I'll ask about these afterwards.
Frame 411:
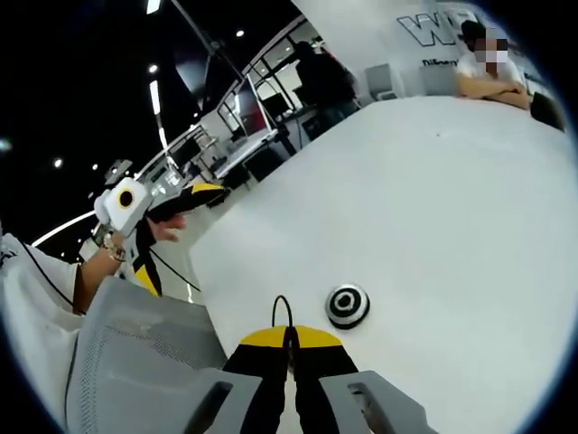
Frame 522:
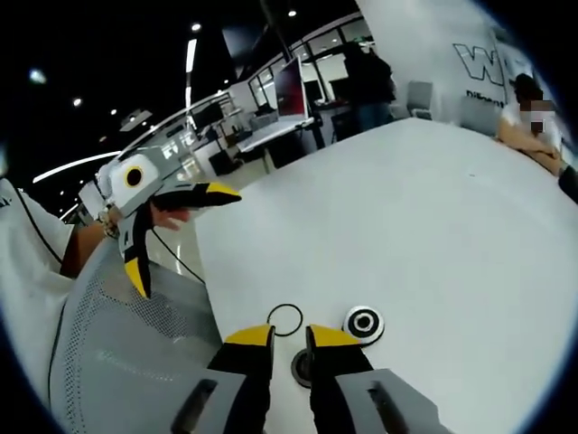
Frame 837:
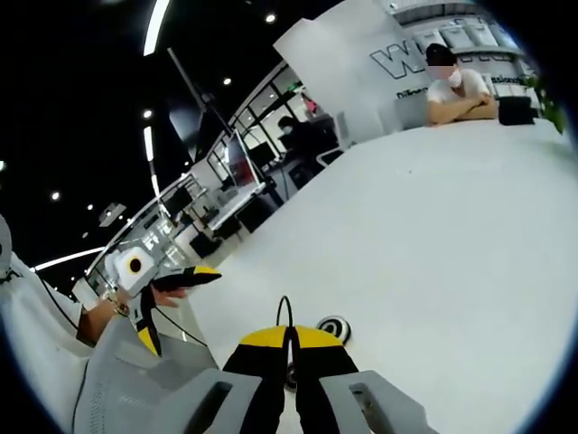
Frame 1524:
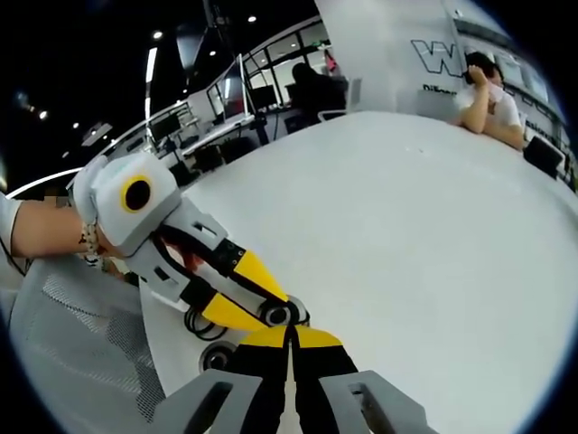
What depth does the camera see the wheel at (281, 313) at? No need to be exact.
Approximately 13 cm.
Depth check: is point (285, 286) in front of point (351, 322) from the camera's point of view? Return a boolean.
False
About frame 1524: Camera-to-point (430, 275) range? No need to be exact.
Approximately 14 cm.
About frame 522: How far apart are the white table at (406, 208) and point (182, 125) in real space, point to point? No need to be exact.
Approximately 529 cm.
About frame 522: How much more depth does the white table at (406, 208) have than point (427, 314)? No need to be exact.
Approximately 13 cm.
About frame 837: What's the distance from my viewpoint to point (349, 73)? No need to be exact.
Approximately 172 cm.
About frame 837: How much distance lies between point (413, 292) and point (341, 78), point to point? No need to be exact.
Approximately 264 cm.
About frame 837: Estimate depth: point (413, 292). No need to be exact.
Approximately 18 cm.
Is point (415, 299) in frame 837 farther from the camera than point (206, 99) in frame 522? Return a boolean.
False
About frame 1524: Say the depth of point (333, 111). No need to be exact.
Approximately 157 cm.
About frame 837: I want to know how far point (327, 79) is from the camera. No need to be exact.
Approximately 191 cm.
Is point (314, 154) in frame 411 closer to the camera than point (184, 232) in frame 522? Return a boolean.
True
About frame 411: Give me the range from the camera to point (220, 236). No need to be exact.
Approximately 47 cm.
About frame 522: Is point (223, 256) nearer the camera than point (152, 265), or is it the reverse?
Point (152, 265).
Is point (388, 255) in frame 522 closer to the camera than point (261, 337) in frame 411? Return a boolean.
False
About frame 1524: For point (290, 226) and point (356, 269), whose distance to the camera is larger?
Point (290, 226).
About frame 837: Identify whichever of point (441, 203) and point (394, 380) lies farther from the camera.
Point (441, 203).
